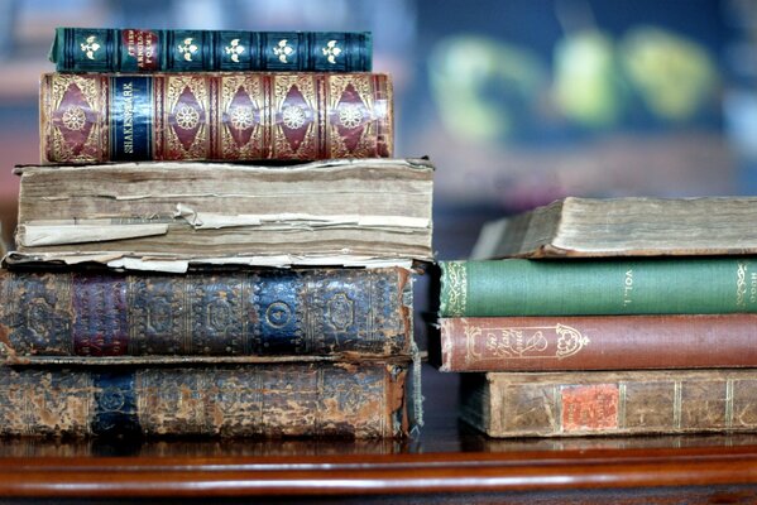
**Question:** What's the overall length of the brown leather book at [214, 115]? Use a full sentence.
**Answer:** Tip to tip, the brown leather book at [214, 115] measures about 18 cm.

**Question:** Please, the length of the antique book at [228, 215]? Use a full sentence.
**Answer:** Lengthwise, the antique book at [228, 215] comes in at around 21 cm.

